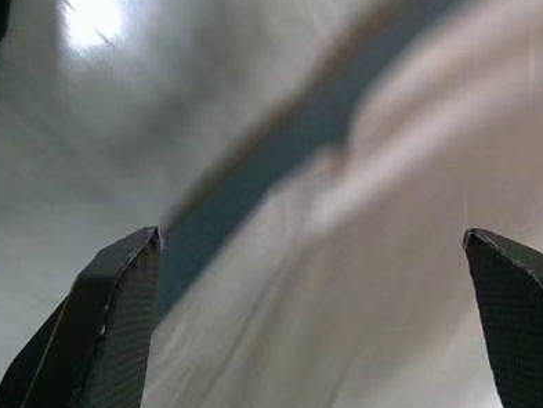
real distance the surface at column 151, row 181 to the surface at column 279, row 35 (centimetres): 21
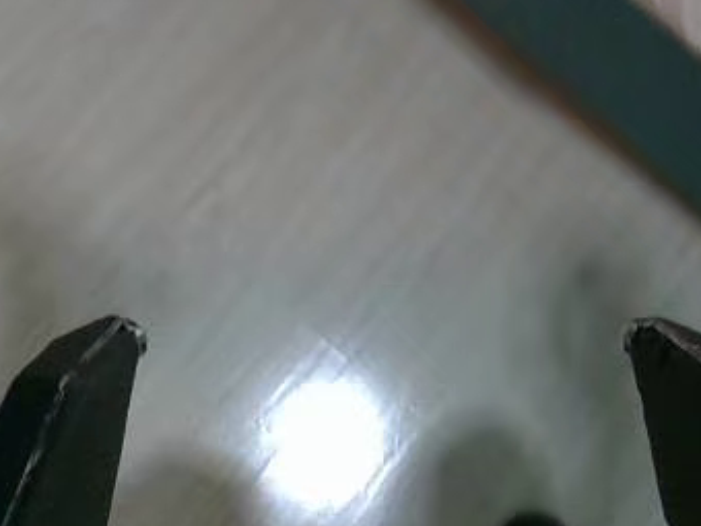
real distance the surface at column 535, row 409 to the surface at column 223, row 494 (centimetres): 26
